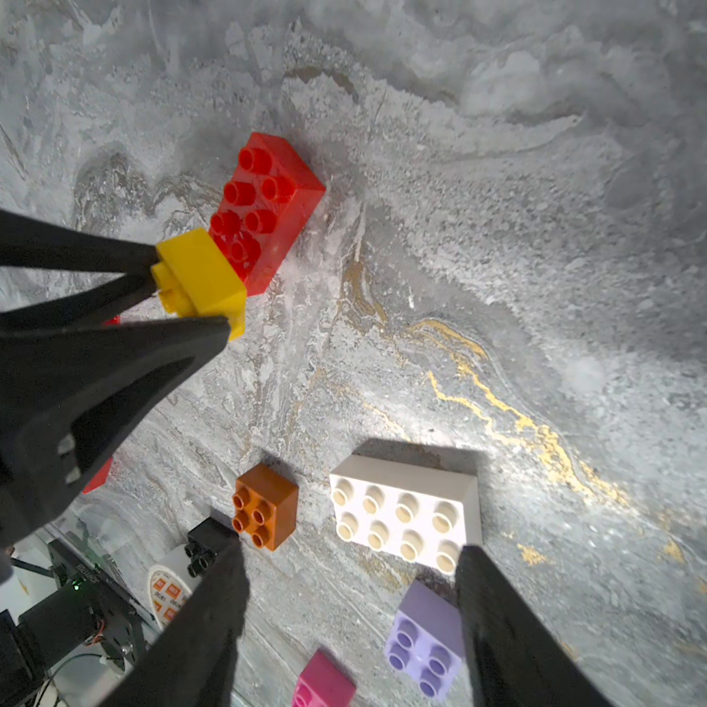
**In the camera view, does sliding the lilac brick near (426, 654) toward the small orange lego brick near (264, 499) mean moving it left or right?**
left

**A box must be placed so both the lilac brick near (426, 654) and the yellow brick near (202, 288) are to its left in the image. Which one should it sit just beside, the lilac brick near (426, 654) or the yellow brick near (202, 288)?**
the lilac brick

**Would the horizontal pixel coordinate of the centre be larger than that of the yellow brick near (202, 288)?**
yes

